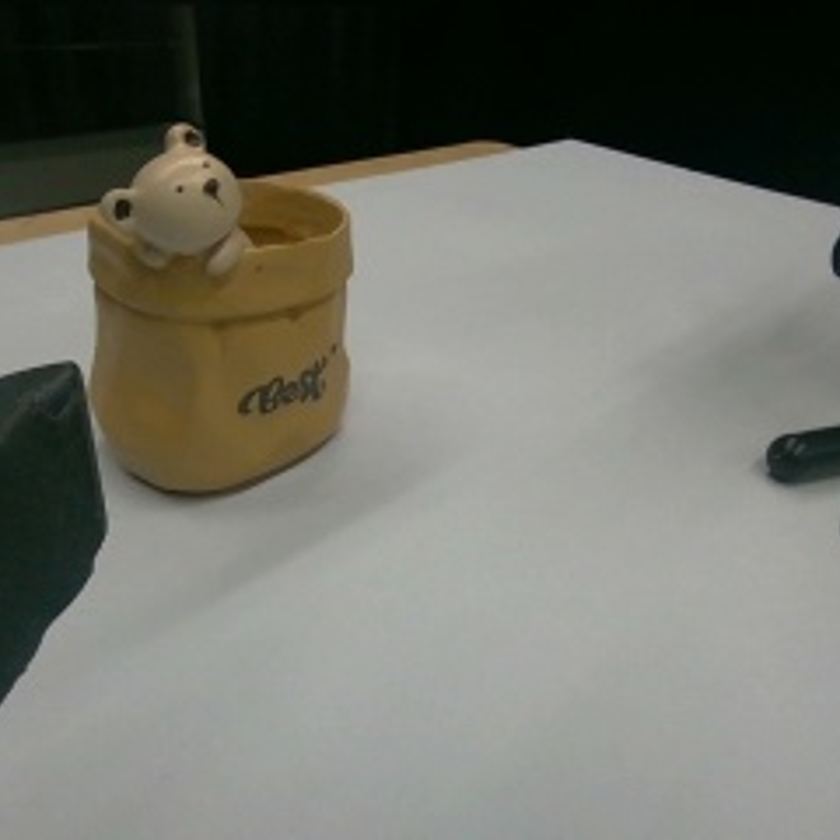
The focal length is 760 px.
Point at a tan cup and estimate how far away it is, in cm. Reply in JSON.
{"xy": [222, 355], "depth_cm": 20.9}
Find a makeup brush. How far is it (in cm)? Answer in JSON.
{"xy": [813, 453], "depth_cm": 25.6}
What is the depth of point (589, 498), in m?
0.24
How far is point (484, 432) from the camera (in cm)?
27.3
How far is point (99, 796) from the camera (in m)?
0.15
